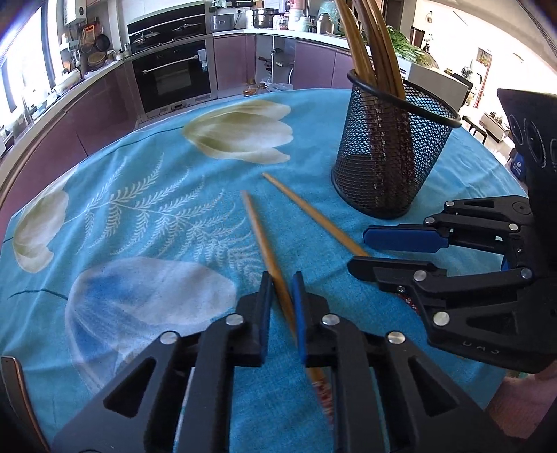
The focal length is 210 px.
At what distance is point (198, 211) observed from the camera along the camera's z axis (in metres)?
0.159

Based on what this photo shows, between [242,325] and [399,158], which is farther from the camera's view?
[399,158]

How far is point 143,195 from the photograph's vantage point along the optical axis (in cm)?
16.5

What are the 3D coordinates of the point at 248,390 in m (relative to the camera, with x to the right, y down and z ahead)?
(-0.017, 0.089, 0.089)

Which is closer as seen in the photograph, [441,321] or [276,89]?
[441,321]

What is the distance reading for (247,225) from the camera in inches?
6.02

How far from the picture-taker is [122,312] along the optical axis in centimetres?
10.6

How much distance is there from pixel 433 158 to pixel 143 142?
0.917ft

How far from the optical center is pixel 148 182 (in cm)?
17.3

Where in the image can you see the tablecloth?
[146,216]

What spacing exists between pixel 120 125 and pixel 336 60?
5.295 ft

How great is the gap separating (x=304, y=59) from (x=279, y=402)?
4.612ft

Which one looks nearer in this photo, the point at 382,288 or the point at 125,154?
the point at 382,288

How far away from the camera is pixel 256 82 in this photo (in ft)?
5.846

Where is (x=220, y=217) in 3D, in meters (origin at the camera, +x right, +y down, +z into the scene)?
(-0.045, -0.006, 0.156)

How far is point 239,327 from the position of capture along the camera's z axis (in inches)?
2.92

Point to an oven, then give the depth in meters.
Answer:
[172,75], 1.566 meters

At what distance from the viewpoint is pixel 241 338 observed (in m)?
0.072

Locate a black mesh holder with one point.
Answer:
[393,153]

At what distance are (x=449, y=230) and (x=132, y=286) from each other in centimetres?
21.7
